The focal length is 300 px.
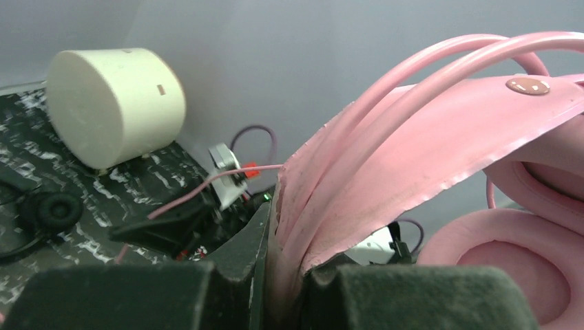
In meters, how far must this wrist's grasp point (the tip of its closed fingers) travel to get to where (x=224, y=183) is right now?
0.245

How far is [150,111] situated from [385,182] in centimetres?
61.9

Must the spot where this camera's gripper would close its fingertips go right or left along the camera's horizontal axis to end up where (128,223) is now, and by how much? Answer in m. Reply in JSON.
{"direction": "left", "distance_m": 0.193}

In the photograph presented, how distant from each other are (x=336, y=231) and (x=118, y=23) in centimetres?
96.3

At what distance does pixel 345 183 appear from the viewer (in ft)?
0.266

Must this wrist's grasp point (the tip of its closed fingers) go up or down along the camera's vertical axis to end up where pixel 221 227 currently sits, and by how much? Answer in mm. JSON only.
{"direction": "down", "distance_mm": 63}

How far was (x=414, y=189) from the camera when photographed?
77 millimetres

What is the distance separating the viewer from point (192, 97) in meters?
0.877

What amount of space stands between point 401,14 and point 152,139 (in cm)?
59.5

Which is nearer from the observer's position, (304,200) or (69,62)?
(304,200)

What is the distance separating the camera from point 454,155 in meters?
0.077

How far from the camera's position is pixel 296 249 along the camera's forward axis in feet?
0.270

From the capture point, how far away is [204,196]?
378 millimetres

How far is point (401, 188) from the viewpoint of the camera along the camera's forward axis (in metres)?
0.079

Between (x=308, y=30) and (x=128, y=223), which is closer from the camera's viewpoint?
(x=128, y=223)

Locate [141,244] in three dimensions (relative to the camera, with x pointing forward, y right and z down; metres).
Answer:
(0.374, -0.184, 0.097)

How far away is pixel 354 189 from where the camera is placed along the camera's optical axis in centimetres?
8.5

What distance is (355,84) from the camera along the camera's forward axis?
2.327ft

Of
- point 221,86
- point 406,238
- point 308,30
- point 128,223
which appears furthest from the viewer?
point 221,86

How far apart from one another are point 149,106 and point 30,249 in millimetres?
333

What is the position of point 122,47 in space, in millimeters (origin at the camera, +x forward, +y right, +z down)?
(886, -492, -362)

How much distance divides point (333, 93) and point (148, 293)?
75.4cm

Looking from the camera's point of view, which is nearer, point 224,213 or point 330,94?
point 224,213

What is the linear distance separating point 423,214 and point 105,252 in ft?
2.309

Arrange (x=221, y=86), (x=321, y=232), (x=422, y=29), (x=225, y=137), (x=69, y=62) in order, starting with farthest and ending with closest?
(x=225, y=137), (x=221, y=86), (x=422, y=29), (x=69, y=62), (x=321, y=232)

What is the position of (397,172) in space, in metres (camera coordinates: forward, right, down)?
(0.082, 0.030, 0.001)

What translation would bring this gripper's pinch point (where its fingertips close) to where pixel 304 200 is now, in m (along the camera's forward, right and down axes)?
(-0.063, 0.007, -0.008)
